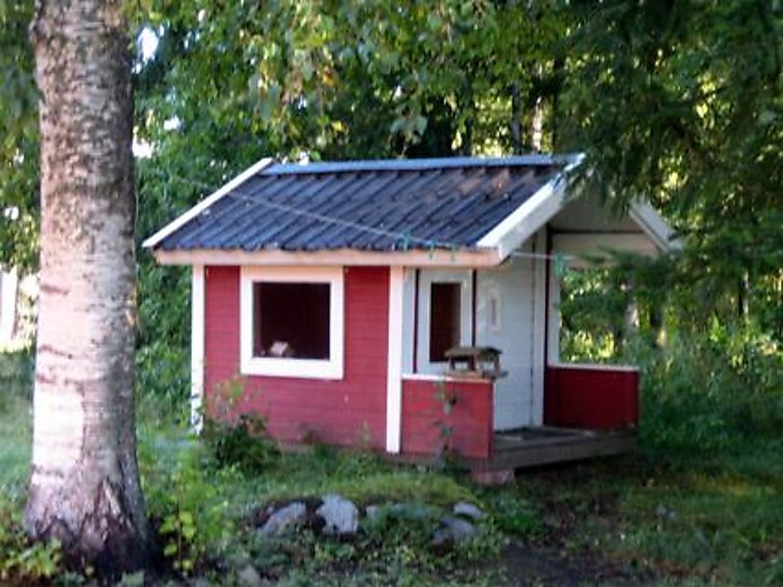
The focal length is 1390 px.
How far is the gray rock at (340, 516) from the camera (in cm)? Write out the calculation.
Opposite edges: (316, 514), (359, 514)
Real size ≈ 30.7 cm
Size in the image = 359 - 316 = 43 px
Distance = focal length × real size / size in the image = 1390 × 30.7 / 43 = 992.4 cm
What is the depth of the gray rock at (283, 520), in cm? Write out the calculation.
Opposite edges: (260, 528), (307, 510)
Real size ≈ 35.4 cm
Size in the image = √((307 - 260)² + (528 - 510)²) = 50 px
Distance = focal length × real size / size in the image = 1390 × 35.4 / 50 = 984.1 cm
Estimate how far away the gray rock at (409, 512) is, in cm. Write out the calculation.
Opposite edges: (387, 509), (437, 514)
Real size ≈ 35.9 cm
Size in the image = √((437 - 387)² + (514 - 509)²) = 50 px
Distance = focal length × real size / size in the image = 1390 × 35.9 / 50 = 998.0 cm
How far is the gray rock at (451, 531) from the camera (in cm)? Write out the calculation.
Opposite edges: (433, 534), (476, 530)
Real size ≈ 31.4 cm
Size in the image = √((476 - 433)² + (534 - 530)²) = 43 px
Distance = focal length × real size / size in the image = 1390 × 31.4 / 43 = 1015.0 cm
